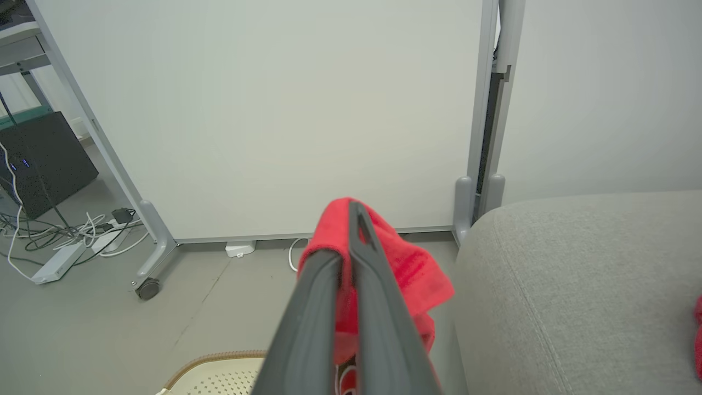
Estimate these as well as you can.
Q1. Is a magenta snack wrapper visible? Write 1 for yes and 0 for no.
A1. 0

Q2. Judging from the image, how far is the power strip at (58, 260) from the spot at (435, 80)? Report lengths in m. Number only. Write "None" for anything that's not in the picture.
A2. 1.466

